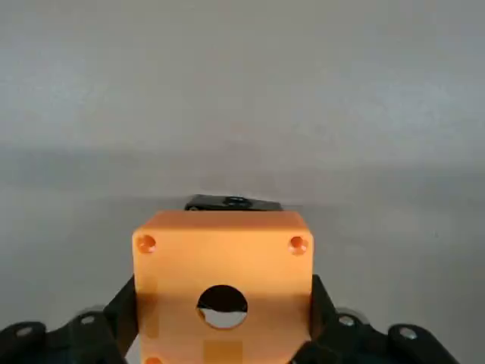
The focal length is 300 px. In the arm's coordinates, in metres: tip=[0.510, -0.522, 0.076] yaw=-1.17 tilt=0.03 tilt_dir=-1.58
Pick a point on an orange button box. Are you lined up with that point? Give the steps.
Orange button box: pixel (222, 284)
Going straight down, the gripper lands at: (228, 281)
Gap right in the picture ≈ -0.001 m
Gap up in the picture ≈ 0.013 m
Picture right, in the arm's axes = (cos(yaw), sin(yaw)) = (cos(-1.17), sin(-1.17)) = (0.390, -0.921)
Picture up, in the arm's axes = (-sin(yaw), cos(yaw)) = (0.921, 0.390)
Move = gap right · picture right + gap up · picture up = -0.001 · (0.390, -0.921) + 0.013 · (0.921, 0.390) = (0.012, 0.006) m
Goal = tip + move = (0.510, -0.522) + (0.012, 0.006) = (0.522, -0.516) m
Length of the move = √(0.012² + 0.006²) = 0.013 m
Lined up (within 0.02 m)? 0.013 < 0.02, so yes
